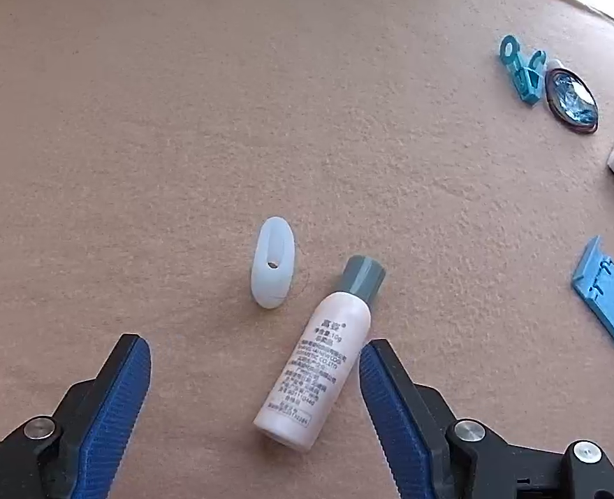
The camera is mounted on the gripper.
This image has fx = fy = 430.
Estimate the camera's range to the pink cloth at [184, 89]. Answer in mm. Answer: About 190 millimeters
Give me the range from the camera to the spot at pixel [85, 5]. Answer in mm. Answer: About 205 millimeters
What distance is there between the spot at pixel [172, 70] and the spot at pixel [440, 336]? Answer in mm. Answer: About 176 millimeters
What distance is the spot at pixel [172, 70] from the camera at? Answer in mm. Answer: About 194 millimeters
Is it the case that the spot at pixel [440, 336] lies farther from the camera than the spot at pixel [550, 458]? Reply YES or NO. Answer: YES
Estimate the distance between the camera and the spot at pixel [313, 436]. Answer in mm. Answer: About 127 millimeters
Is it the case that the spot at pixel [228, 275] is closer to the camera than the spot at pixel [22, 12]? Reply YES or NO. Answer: YES
